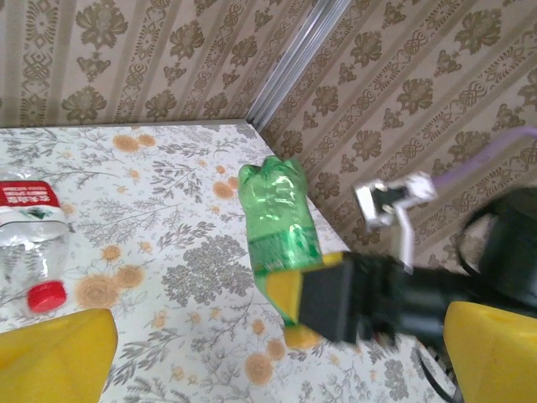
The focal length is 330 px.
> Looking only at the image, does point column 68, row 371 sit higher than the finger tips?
No.
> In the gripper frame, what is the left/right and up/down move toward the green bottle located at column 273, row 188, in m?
0.001 m left, 0.041 m down.
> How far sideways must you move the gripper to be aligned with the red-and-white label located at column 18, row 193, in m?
0.281 m left.
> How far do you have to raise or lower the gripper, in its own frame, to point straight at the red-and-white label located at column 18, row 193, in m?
0.075 m down.
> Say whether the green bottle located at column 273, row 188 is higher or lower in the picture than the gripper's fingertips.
Higher.
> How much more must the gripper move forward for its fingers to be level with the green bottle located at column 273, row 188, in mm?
Approximately 191 mm.
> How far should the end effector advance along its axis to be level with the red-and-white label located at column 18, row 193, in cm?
Approximately 25.3 cm.
